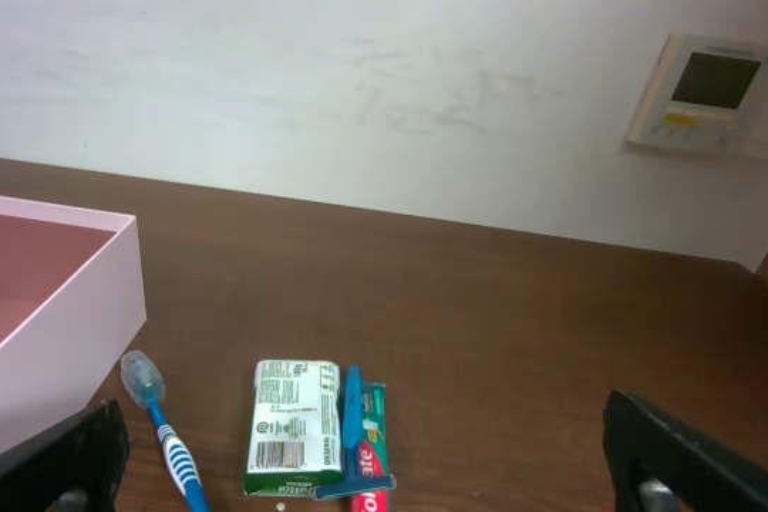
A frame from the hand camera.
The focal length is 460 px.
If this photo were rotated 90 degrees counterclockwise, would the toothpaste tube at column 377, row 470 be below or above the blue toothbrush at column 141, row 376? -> above
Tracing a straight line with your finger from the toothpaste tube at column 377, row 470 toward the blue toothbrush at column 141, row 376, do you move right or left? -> left
